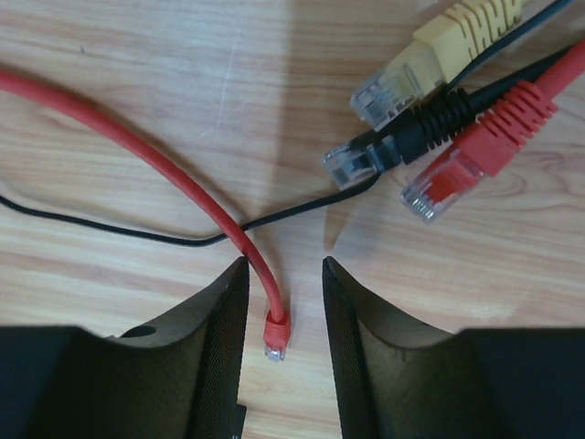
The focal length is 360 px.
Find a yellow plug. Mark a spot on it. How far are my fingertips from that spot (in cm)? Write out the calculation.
Where the fingertips would meet: at (285, 266), depth ≈ 14.9 cm
Yellow plug: at (452, 40), depth ≈ 8.4 cm
Ahead = object depth - fingertip depth = 8.4 - 14.9 = -6.5 cm
Right of the fingertips ≈ 4.0 cm
Down from the fingertips ≈ -6.3 cm
Distance = √(ahead² + right² + down²) = √((-6.5)² + 4.0² + (-6.3)²) = 9.9 cm
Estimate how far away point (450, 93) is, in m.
0.09
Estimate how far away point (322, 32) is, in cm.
9.6
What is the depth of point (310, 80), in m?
0.10
